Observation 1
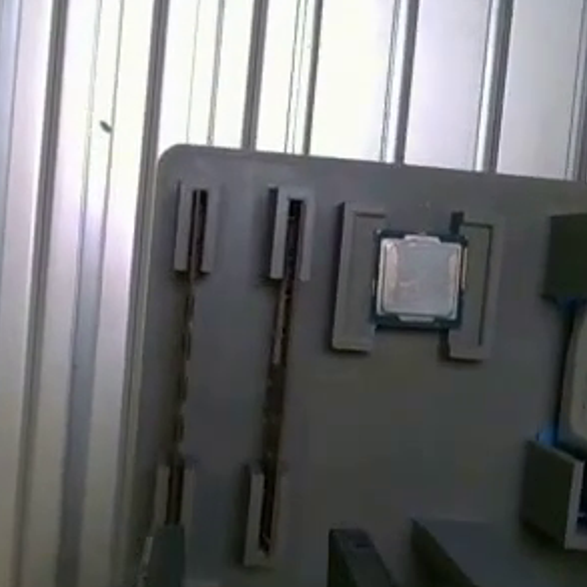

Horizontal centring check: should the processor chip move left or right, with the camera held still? left
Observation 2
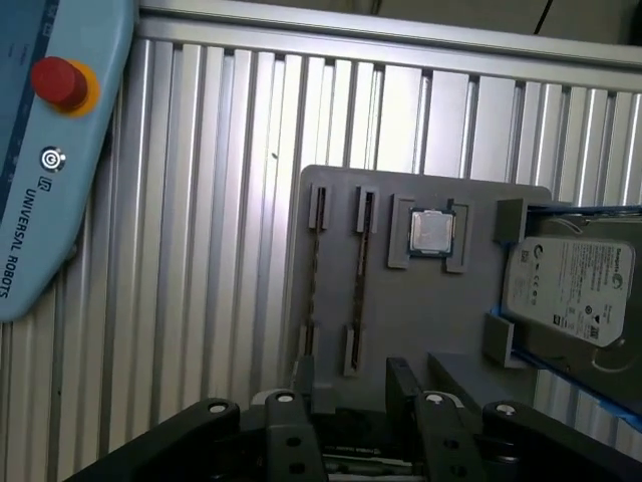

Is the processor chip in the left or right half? right
